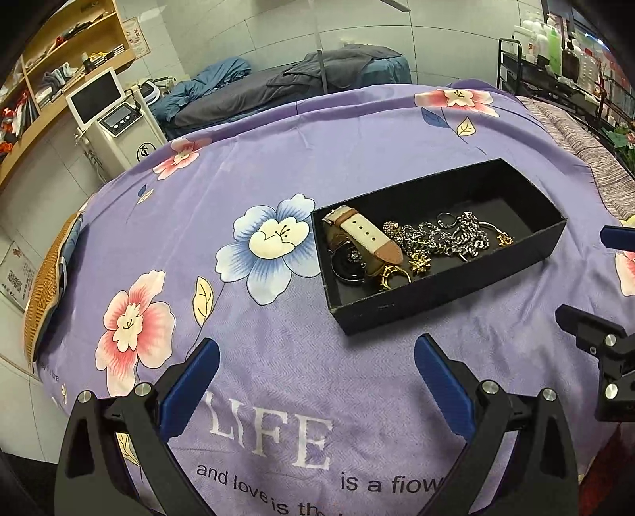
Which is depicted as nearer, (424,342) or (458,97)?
(424,342)

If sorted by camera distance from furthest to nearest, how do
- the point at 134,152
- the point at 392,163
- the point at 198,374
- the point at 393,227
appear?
1. the point at 134,152
2. the point at 392,163
3. the point at 393,227
4. the point at 198,374

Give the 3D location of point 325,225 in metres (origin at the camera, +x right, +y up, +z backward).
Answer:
(0.007, 0.033, -0.187)

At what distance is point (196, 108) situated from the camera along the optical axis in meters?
1.101

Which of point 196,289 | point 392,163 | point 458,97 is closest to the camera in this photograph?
point 196,289

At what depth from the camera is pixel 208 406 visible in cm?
15.2

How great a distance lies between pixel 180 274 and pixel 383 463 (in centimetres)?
27.0

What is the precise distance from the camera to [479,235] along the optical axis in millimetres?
173

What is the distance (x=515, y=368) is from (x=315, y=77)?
3.047 ft

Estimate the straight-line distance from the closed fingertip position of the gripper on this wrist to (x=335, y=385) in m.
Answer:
0.047

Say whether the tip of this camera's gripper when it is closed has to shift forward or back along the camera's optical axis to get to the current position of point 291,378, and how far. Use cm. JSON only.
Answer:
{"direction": "forward", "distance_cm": 2.5}

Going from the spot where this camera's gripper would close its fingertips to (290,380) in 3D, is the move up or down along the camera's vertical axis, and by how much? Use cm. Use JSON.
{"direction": "down", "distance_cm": 4.2}

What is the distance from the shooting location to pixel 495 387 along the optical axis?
62 millimetres

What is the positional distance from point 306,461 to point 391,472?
5.3cm

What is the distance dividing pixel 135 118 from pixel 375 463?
1592 mm

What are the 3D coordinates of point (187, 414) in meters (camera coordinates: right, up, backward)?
(-0.050, -0.057, -0.072)

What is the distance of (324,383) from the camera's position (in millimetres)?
150

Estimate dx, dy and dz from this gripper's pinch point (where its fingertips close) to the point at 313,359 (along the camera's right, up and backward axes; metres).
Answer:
(-0.002, -0.029, -0.032)

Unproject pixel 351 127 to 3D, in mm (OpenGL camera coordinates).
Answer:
(56, 231, -348)

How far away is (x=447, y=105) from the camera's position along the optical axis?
31.3 cm

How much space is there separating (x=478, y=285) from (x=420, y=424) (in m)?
0.103

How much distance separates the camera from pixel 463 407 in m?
0.063

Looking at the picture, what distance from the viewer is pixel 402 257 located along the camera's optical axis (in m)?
0.133

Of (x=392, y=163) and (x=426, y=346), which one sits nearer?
(x=426, y=346)

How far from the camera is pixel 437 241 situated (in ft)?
0.616

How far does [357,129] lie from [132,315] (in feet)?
1.372
